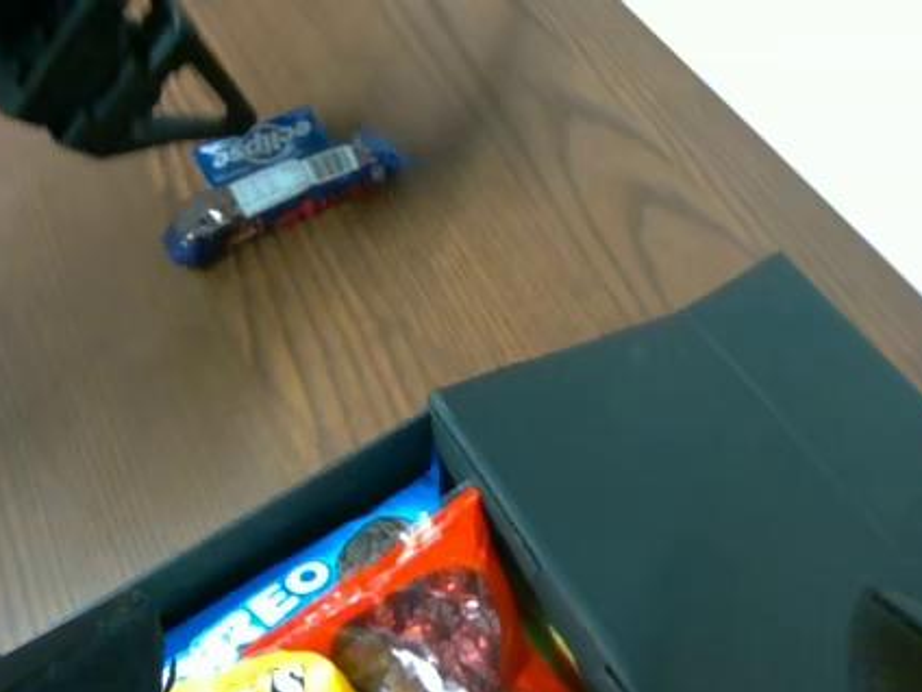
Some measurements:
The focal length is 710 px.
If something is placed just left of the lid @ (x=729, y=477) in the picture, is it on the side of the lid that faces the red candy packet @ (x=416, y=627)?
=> yes
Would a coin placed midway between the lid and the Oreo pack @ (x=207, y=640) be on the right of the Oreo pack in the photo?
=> yes
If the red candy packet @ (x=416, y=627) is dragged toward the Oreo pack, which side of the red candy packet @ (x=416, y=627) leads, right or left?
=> left
